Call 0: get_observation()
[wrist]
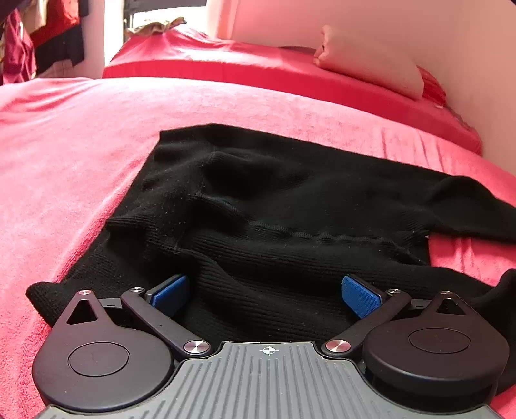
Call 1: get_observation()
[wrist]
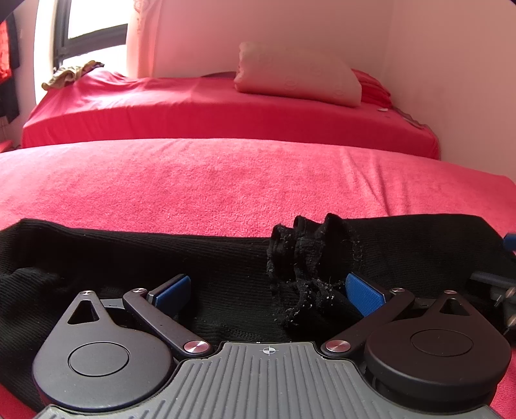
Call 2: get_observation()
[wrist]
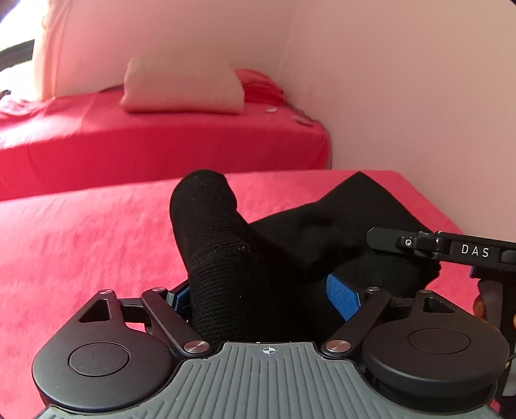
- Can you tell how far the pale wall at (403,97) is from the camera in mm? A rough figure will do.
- 743 millimeters
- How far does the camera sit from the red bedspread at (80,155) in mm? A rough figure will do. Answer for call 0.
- 223 millimeters
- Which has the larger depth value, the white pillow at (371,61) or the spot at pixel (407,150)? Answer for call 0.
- the white pillow at (371,61)
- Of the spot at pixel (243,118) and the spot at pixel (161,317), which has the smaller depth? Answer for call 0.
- the spot at pixel (161,317)
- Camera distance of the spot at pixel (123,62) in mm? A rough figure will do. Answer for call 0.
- 700 millimeters
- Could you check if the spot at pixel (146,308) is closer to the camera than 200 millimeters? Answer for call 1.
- yep
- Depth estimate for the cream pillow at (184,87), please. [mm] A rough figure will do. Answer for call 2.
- 783 millimeters
